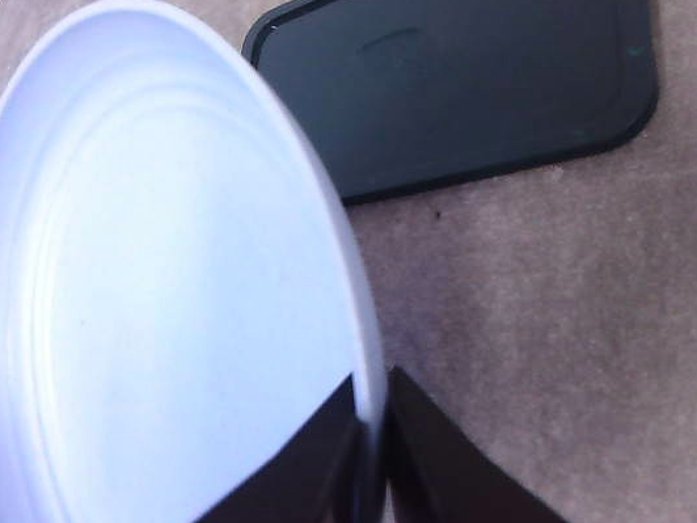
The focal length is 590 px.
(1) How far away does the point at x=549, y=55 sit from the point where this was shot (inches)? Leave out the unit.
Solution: 10.5
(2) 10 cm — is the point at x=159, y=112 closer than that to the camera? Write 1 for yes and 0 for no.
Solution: 0
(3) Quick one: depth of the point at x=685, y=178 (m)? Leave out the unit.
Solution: 0.220
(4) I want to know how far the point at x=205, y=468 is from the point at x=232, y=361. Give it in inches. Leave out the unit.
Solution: 1.3
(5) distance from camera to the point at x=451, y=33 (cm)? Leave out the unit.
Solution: 30.6
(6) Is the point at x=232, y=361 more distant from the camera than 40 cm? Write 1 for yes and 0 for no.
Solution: 0
